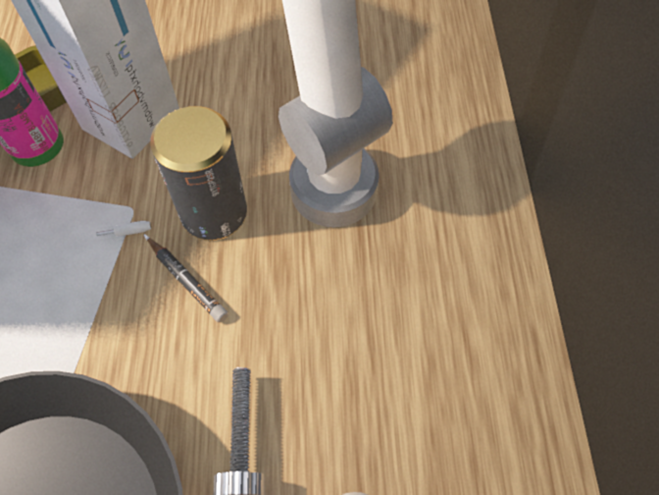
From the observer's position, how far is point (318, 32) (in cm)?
41.2

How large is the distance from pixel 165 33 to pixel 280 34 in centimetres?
13.7

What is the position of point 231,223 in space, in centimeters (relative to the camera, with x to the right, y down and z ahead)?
(-9.1, -2.2, 56.2)

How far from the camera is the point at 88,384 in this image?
469 millimetres

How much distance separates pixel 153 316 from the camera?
541 millimetres

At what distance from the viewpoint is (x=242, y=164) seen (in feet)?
2.032

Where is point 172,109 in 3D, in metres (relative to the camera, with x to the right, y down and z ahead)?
(-0.168, -0.147, 0.638)

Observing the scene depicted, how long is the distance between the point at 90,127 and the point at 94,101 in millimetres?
67

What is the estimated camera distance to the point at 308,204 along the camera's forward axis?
0.560 m

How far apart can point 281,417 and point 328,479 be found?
6.1cm

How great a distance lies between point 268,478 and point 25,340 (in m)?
0.249

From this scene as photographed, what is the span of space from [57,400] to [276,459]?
0.184 metres

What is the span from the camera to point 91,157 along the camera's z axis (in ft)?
2.041

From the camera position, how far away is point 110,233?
57.3 cm

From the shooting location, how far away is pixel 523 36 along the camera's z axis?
2.018ft

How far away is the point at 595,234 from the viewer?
470 mm

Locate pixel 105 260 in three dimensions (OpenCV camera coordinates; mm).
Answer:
(-213, 13, 566)

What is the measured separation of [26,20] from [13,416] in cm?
33.1
